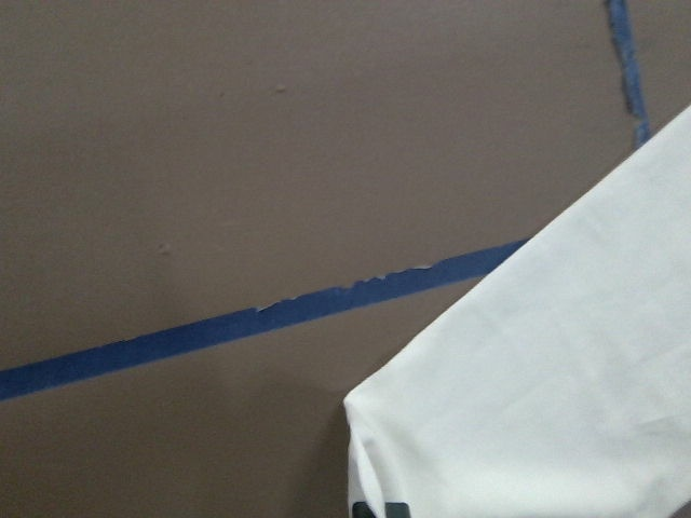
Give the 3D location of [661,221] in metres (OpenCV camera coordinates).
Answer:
(0.133, -0.017, 0.212)

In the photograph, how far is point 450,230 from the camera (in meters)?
0.197

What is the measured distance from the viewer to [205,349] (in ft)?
0.593

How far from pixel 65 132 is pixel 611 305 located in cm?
21.9

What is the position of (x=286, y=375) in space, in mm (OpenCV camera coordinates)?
(-22, 42, 186)

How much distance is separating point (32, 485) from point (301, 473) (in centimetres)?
9.2

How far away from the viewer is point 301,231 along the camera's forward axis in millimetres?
187

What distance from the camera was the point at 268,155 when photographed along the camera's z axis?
7.28 inches

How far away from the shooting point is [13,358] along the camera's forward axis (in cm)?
17.0

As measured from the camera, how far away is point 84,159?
0.572 ft

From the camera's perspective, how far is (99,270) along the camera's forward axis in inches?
6.89

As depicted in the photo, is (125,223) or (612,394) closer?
(125,223)

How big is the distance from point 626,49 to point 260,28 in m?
0.151

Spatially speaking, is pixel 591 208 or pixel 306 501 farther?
pixel 591 208

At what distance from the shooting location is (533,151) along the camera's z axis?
0.203 meters

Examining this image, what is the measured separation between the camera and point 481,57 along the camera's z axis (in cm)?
19.9

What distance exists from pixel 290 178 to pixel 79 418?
112mm

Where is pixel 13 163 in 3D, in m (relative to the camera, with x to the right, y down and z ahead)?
(-0.113, -0.034, 0.171)

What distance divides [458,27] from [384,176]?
2.61 inches

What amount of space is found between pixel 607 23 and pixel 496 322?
0.437 ft
